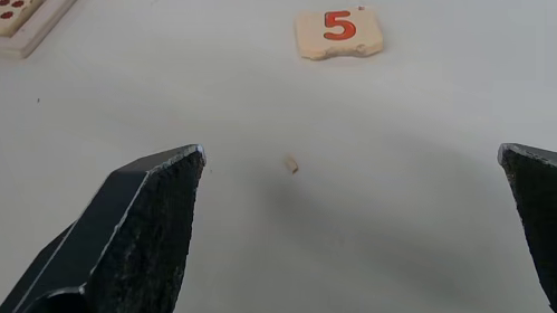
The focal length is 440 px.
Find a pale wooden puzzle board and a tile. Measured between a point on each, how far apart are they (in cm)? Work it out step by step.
Pale wooden puzzle board: pixel (23, 41), depth ≈ 18.0 cm
Tile: pixel (348, 32), depth ≈ 18.6 cm
Difference in the image plane ≈ 13.6 cm
Depth difference = 18.6 - 18.0 = 0.6 cm
Distance = √(difference in the image plane² + depth difference²) = √(13.6² + 0.6²) = 13.6 cm
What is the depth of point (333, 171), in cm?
14.2
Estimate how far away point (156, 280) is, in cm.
7.3
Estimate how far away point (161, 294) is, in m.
0.075
